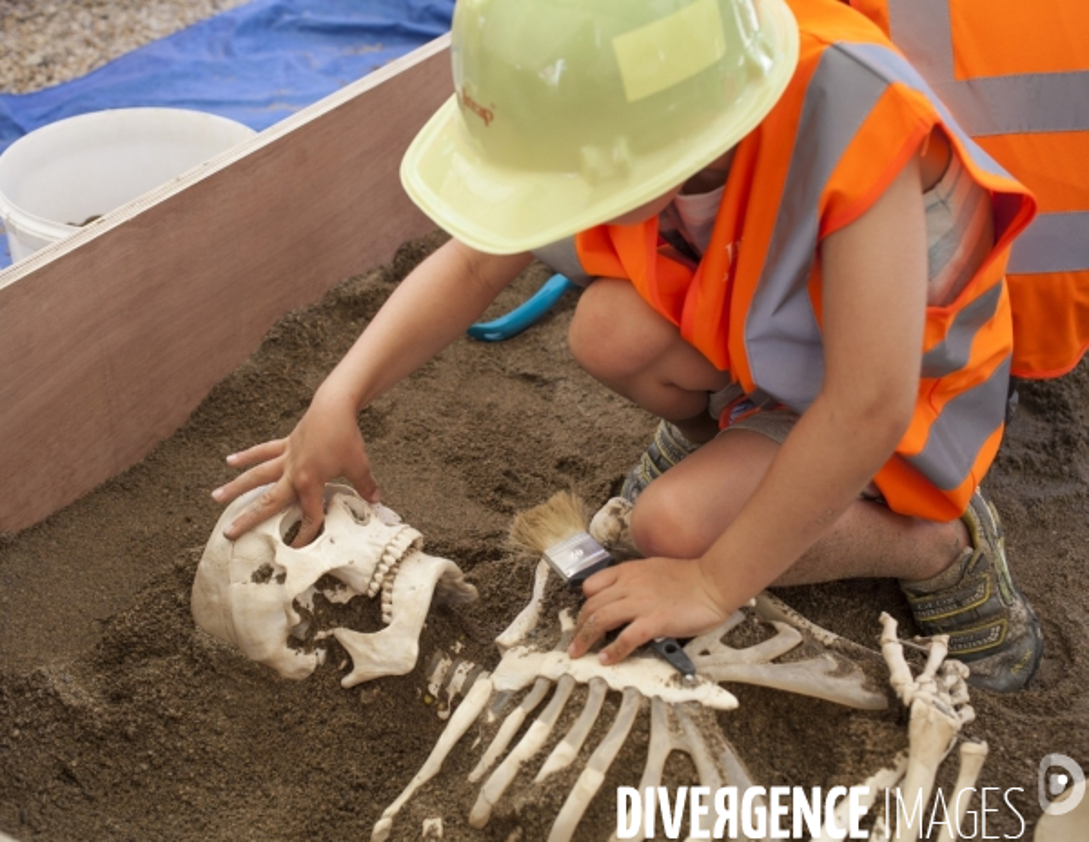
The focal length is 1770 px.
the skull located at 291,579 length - 0.6 ft
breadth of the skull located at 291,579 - 0.4 ft
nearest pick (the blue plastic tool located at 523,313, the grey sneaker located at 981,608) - The grey sneaker
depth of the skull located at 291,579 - 3.7 ft
